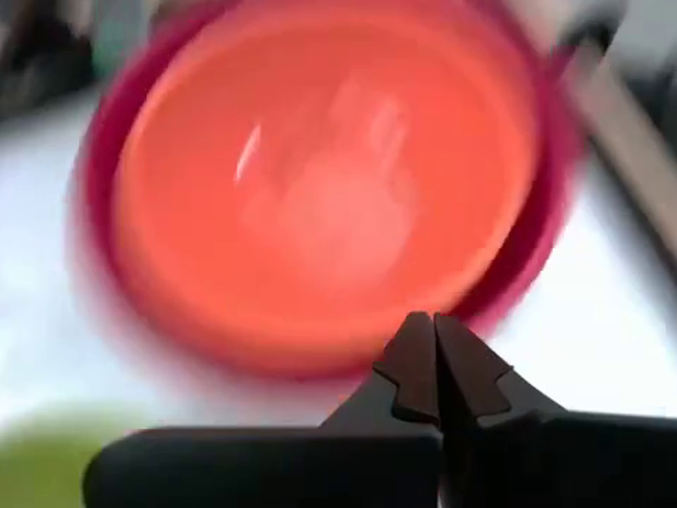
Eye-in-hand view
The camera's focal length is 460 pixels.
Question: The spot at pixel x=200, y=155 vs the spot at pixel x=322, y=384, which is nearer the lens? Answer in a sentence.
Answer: In the comparison between the spot at pixel x=200, y=155 and the spot at pixel x=322, y=384, the closer to the camera is the spot at pixel x=322, y=384.

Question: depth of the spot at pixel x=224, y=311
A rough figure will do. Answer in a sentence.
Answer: In this image, the depth of the spot at pixel x=224, y=311 is roughly 24 centimeters.

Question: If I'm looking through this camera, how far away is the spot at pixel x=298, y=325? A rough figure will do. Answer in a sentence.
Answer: The spot at pixel x=298, y=325 is at a depth of 23 centimeters.

